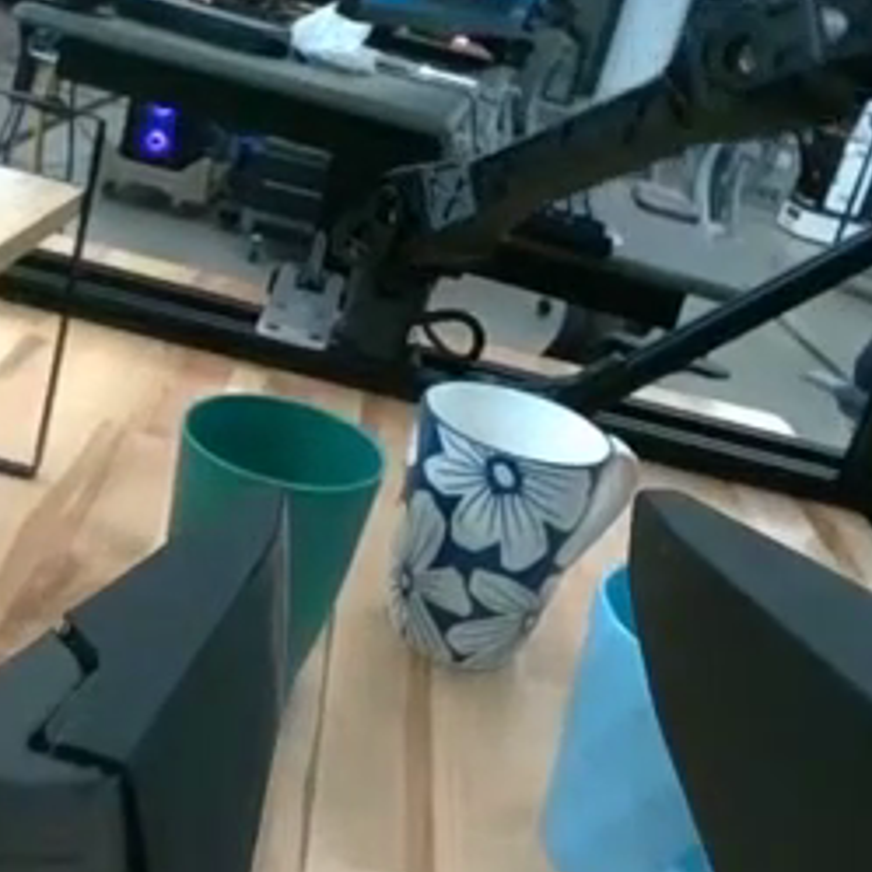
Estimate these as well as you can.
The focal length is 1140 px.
**Question:** How much does the blue mug near [516, 471] measure along its longest side? Measure in cm. Format: JSON
**Answer:** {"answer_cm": 12.2}

**Question:** What's the actual width across the blue mug near [516, 471]? Measure in cm. Format: JSON
**Answer:** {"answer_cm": 7.8}

**Question:** Find the depth of the green cup. Measure in cm. Format: JSON
**Answer:** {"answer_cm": 46.1}

